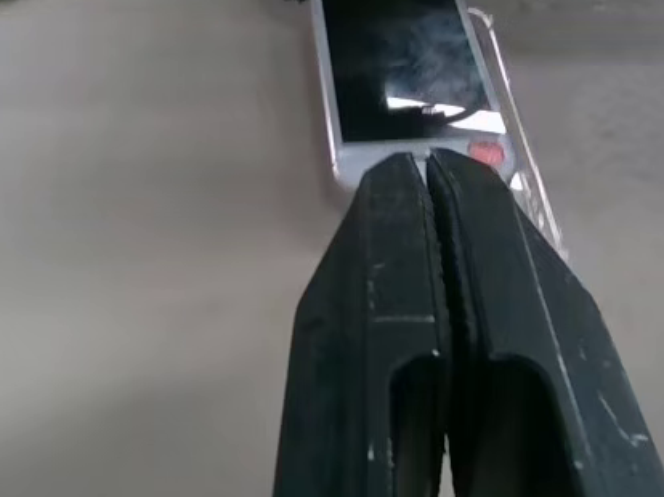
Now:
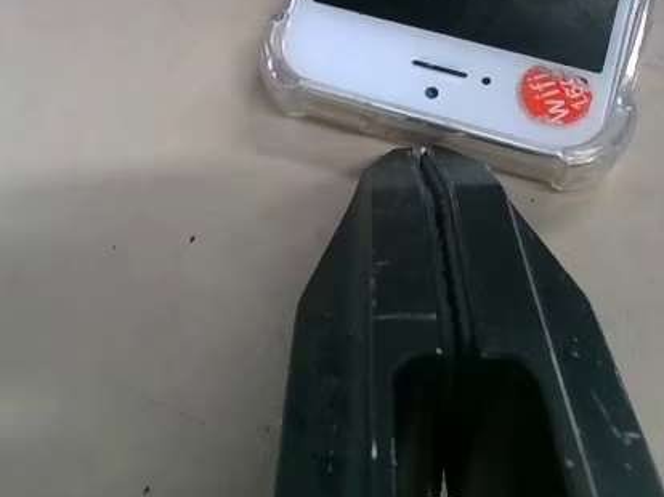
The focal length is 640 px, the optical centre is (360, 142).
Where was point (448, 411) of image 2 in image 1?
on the gripper
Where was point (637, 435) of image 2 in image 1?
on the gripper
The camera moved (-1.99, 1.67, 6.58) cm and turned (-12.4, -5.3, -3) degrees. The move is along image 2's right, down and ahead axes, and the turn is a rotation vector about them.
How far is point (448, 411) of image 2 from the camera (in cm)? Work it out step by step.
Same point in image 1: it moves with the camera, so can't triangulate
Estimated depth ≈ 6.2 cm
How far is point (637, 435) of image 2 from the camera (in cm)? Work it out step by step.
Same point in image 1: it moves with the camera, so can't triangulate
Estimated depth ≈ 5.4 cm
